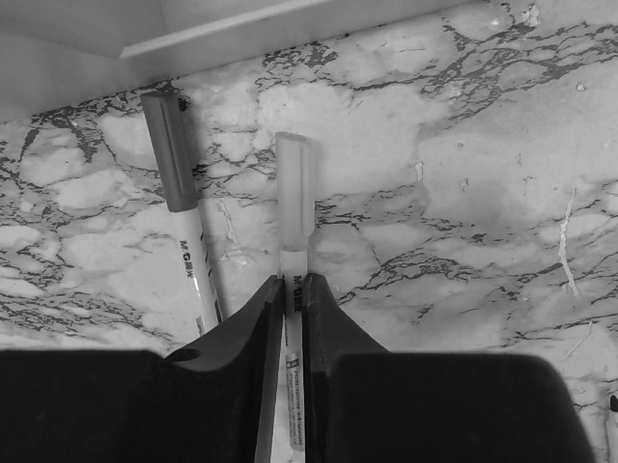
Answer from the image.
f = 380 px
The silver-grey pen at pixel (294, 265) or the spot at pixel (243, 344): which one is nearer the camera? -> the spot at pixel (243, 344)
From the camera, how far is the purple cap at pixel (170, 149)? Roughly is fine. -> around 13cm
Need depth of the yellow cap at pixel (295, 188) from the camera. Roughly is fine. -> around 13cm
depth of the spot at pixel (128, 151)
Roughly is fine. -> around 14cm
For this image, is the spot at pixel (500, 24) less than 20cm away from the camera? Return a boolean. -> true
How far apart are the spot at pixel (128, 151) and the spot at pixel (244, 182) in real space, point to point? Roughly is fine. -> around 4cm
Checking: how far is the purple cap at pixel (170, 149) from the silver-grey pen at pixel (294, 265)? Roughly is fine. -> around 6cm
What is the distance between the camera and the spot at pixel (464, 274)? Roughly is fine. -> around 15cm
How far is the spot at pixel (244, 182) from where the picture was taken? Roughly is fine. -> around 14cm
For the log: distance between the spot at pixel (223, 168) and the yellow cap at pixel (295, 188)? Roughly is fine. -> around 3cm
